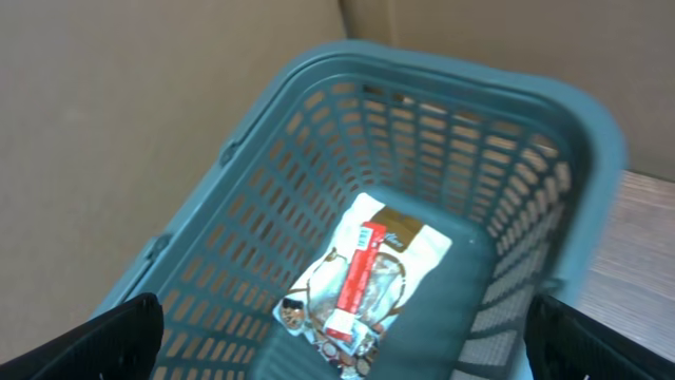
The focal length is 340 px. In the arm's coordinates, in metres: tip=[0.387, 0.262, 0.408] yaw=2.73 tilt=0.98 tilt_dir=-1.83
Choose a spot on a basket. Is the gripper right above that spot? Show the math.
Basket: pixel (479, 146)
Spot straight below the gripper: (402, 367)
Offset right in the picture: about 0.101 m
Offset up in the picture: about 0.194 m
Picture right, in the arm's axes = (cos(yaw), sin(yaw)) = (cos(2.73), sin(2.73)) = (-0.916, 0.400)
Picture up, in the arm's axes = (-sin(yaw), cos(yaw)) = (-0.400, -0.916)
Move = offset right * picture right + offset up * picture up = 0.101 * (-0.916, 0.400) + 0.194 * (-0.400, -0.916) = (-0.170, -0.137) m
Goal = tip + move = (0.387, 0.262) + (-0.170, -0.137) = (0.217, 0.125) m
Distance to move = sqrt((-0.170)^2 + (-0.137)^2) = 0.218 m
Lined up (within 0.02 m)? 0.218 >= 0.02, so no
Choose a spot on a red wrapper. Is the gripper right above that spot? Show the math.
Red wrapper: pixel (371, 233)
Spot straight below the gripper: (402, 367)
Offset right in the picture: about -0.028 m
Offset up in the picture: about 0.164 m
Picture right, in the arm's axes = (cos(yaw), sin(yaw)) = (cos(2.73), sin(2.73)) = (-0.916, 0.400)
Picture up, in the arm's axes = (-sin(yaw), cos(yaw)) = (-0.400, -0.916)
Move = offset right * picture right + offset up * picture up = -0.028 * (-0.916, 0.400) + 0.164 * (-0.400, -0.916) = (-0.040, -0.161) m
Goal = tip + move = (0.387, 0.262) + (-0.040, -0.161) = (0.347, 0.101) m
Distance to move = sqrt((-0.040)^2 + (-0.161)^2) = 0.166 m
Lined up (within 0.02 m)? 0.166 >= 0.02, so no
